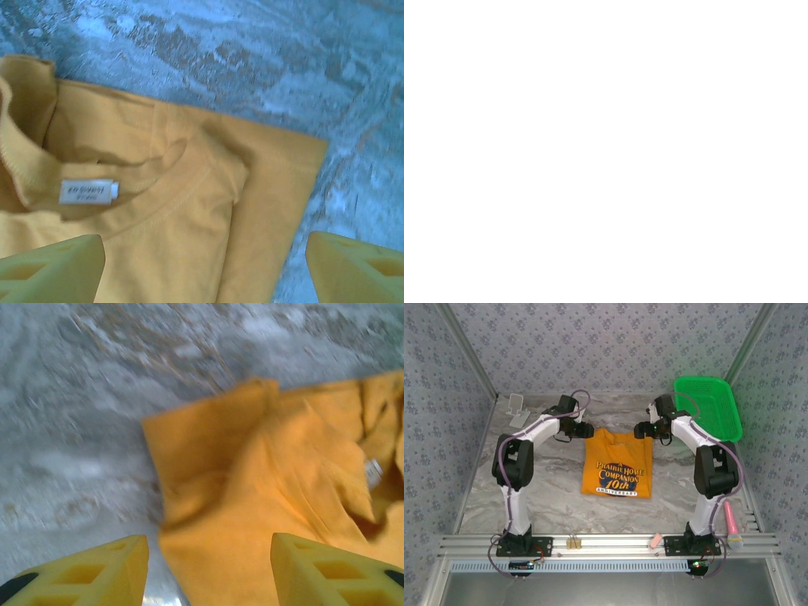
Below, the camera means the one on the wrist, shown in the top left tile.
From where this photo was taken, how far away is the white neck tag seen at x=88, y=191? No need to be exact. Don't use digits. eighteen centimetres
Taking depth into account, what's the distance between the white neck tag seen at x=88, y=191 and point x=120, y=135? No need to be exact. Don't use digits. five centimetres
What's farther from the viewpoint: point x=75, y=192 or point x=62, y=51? point x=62, y=51
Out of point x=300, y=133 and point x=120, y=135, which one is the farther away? point x=120, y=135
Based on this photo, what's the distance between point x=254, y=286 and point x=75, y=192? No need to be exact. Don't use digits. fourteen centimetres
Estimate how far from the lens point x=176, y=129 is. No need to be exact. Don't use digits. seventeen centimetres
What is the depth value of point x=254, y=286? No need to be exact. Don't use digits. sixteen centimetres
